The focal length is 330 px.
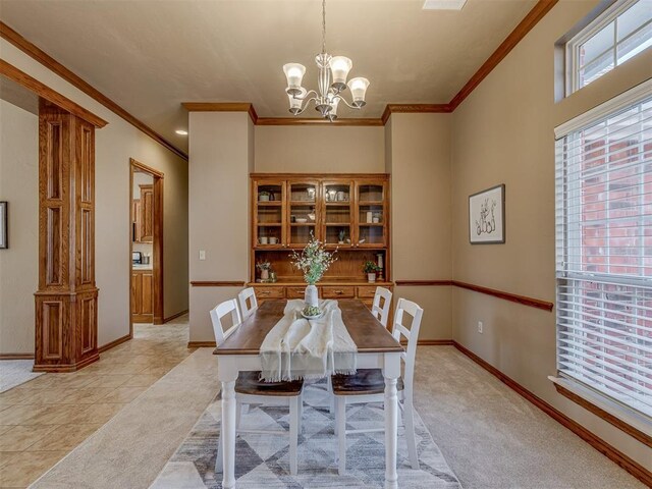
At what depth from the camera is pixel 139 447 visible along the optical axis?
6.91 feet

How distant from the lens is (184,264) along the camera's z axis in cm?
650

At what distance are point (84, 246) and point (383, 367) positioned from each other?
3.58m

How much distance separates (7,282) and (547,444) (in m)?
5.33

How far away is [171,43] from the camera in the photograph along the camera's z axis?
2.98 m

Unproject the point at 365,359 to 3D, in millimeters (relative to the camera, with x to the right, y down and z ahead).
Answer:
(201, 587, 1705)

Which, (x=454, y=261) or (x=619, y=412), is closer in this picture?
(x=619, y=412)

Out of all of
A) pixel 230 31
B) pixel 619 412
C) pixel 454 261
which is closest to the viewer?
pixel 619 412

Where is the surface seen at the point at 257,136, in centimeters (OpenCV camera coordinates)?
(-97, -154, 472)

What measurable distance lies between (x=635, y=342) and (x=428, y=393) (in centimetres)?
148

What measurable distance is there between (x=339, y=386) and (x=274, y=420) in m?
0.83

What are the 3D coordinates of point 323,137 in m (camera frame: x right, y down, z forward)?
(-0.04, -1.52, 4.70)

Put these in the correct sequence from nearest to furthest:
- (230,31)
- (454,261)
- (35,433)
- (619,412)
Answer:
1. (619,412)
2. (35,433)
3. (230,31)
4. (454,261)

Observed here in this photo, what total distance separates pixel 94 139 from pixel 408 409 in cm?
429

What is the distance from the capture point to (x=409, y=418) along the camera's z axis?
1.92 m

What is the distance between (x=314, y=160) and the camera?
185 inches

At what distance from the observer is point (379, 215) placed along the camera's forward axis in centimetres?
448

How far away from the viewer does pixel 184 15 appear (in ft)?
8.67

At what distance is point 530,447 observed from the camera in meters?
2.07

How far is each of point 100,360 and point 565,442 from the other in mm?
4425

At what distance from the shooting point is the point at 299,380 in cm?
191

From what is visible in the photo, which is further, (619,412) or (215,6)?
(215,6)

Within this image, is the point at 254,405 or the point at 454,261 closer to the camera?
the point at 254,405
